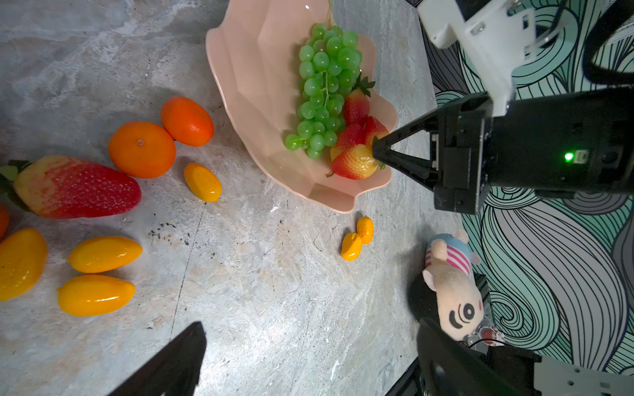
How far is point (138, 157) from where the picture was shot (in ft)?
0.549

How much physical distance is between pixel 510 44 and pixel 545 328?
0.720 m

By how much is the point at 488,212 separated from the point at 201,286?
70.4cm

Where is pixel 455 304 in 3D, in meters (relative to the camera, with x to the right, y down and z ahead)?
(0.214, 0.141, 0.331)

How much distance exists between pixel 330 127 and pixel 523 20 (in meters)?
0.183

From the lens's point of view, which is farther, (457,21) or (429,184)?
(429,184)

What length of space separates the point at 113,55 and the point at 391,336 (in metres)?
0.463

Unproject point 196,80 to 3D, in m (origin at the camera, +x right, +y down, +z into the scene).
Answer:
(-0.119, -0.118, 0.228)

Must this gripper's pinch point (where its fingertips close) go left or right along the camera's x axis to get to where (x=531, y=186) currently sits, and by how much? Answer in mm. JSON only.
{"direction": "right", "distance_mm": 144}

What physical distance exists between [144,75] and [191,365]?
0.754 ft

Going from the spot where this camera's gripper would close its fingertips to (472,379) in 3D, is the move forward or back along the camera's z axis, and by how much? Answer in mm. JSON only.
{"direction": "back", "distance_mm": 30}

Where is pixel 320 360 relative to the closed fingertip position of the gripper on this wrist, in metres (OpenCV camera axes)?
(0.010, 0.127, 0.177)

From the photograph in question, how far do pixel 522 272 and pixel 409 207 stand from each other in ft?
1.318

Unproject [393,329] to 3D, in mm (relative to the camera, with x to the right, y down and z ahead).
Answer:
(131, 190, 359)

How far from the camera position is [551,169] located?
0.434ft

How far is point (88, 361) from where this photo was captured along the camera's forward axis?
15.7 cm

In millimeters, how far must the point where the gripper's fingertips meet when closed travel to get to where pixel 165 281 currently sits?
157

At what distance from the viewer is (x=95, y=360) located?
15.9 cm

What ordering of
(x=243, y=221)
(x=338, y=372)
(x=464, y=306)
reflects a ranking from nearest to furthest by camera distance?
(x=243, y=221)
(x=338, y=372)
(x=464, y=306)

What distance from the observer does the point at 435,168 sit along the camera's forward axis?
187 mm

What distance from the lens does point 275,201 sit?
0.863 ft

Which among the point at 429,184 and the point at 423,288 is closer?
the point at 429,184

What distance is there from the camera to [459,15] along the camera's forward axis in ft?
0.461

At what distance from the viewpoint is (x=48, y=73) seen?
6.50 inches

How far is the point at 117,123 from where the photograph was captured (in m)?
0.185

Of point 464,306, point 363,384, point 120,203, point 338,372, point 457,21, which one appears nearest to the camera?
point 457,21

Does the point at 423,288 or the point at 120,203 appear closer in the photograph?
the point at 120,203
